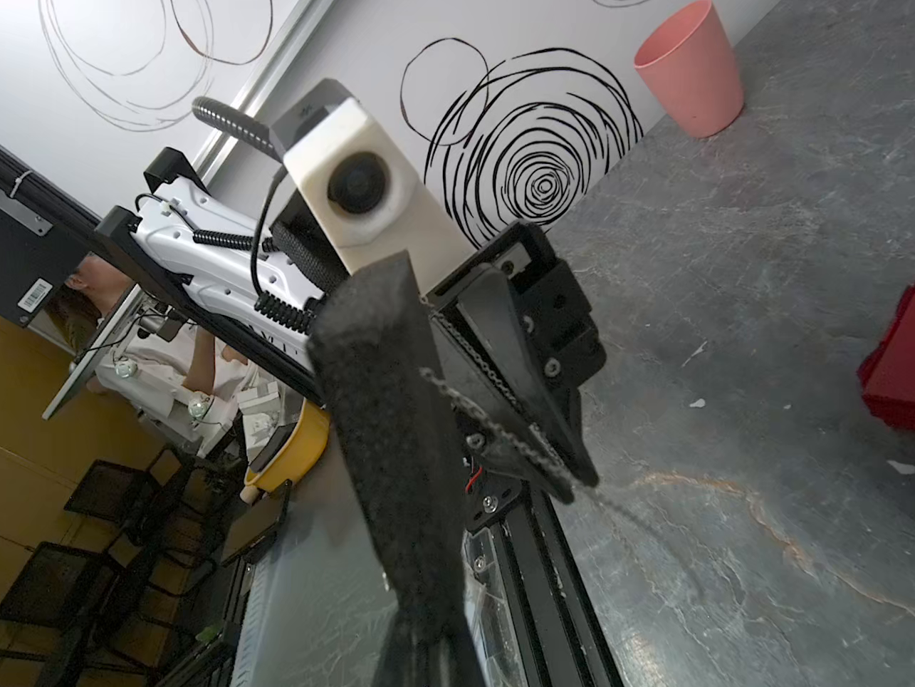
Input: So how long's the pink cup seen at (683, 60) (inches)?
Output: About 4.7 in.
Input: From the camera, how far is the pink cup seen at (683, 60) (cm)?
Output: Estimated at 45.2 cm.
